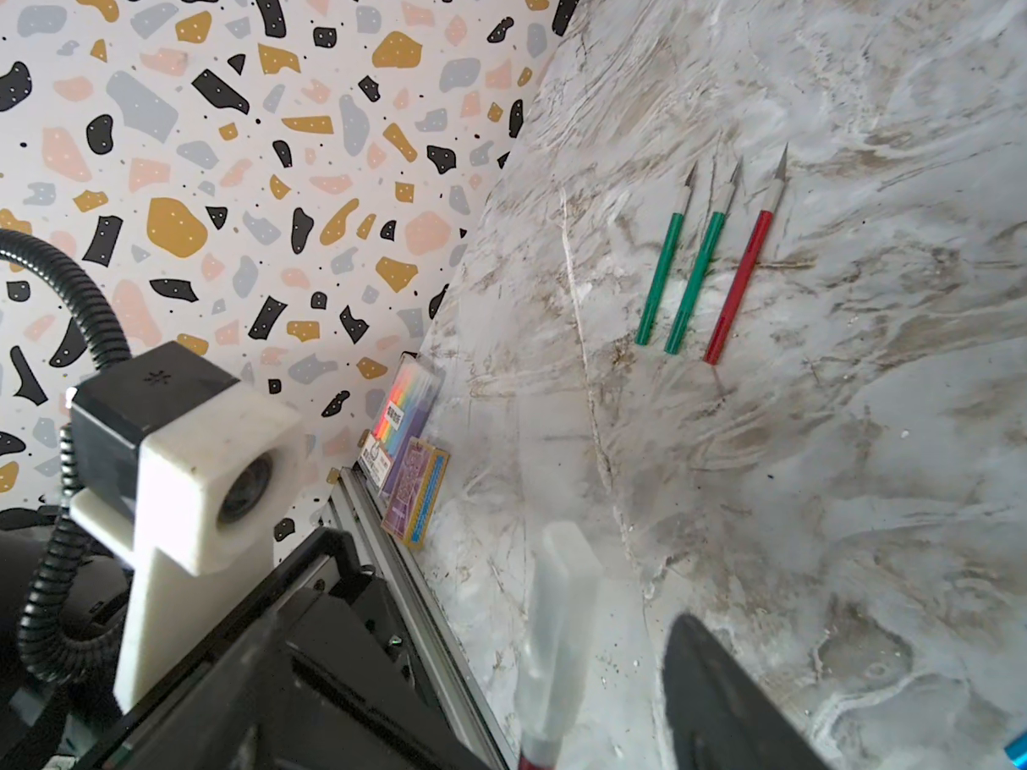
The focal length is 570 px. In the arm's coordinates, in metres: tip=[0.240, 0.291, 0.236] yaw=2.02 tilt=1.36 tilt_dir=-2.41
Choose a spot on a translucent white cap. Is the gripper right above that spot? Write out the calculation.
Translucent white cap: at (563, 599)
Spot straight below the gripper: (539, 664)
Offset right in the image ≈ 0.014 m
Offset up in the image ≈ 0.006 m
Image right, in the arm's axes = (cos(yaw), sin(yaw)) = (cos(2.02), sin(2.02)) = (-0.434, 0.901)
Image up, in the arm's axes = (-sin(yaw), cos(yaw)) = (-0.901, -0.434)
Move = offset right × image right + offset up × image up = 0.014 × (-0.434, 0.901) + 0.006 × (-0.901, -0.434) = (-0.011, 0.010) m
New position = tip + move = (0.240, 0.291) + (-0.011, 0.010) = (0.229, 0.301) m
Length of the move = √((-0.011)² + 0.010²) = 0.015 m
Lined up (within 0.02 m)? 0.015 < 0.02, so yes
